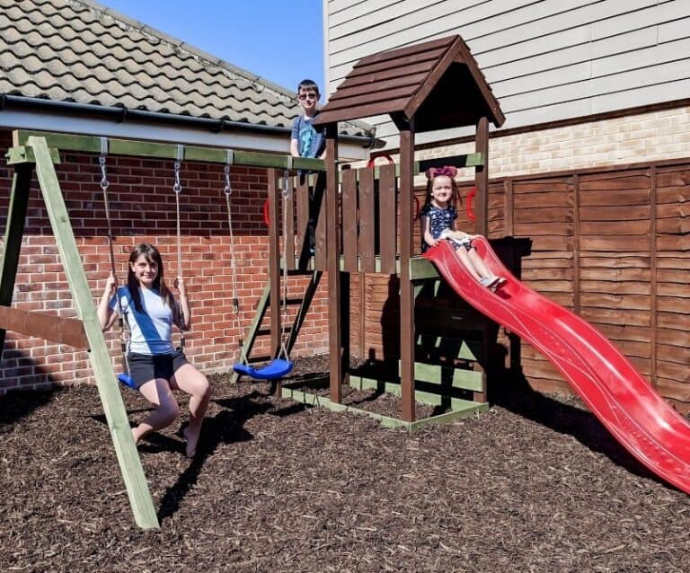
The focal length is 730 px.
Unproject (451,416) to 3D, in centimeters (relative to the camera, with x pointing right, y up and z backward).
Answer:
(85, -104, -582)

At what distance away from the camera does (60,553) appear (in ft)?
11.4

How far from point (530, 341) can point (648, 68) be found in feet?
9.88

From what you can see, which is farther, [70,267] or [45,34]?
[45,34]

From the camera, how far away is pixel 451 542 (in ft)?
11.9

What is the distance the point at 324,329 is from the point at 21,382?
11.5 feet

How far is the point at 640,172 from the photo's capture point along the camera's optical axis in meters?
5.88

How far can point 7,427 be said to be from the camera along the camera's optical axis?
18.3ft

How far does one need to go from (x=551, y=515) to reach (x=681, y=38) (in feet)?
14.3

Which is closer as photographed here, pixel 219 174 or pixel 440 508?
pixel 440 508

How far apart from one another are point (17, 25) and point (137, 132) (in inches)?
87.2

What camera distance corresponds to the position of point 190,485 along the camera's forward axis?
173 inches

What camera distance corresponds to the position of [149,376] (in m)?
4.62

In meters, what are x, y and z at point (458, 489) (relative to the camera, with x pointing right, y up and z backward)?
(0.68, -1.21, -4.34)

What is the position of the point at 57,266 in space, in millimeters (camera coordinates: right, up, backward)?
(-2666, 188, -6770)

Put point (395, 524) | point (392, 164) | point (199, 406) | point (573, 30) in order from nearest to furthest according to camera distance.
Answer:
1. point (395, 524)
2. point (199, 406)
3. point (392, 164)
4. point (573, 30)

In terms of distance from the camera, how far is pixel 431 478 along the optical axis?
4527 millimetres

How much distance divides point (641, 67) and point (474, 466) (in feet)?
12.9

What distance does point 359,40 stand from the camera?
9.16 m

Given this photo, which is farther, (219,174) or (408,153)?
(219,174)

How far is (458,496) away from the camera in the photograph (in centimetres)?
423

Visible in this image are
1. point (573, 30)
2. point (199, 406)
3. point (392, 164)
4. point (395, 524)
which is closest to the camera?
point (395, 524)

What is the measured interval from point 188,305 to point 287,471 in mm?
1245
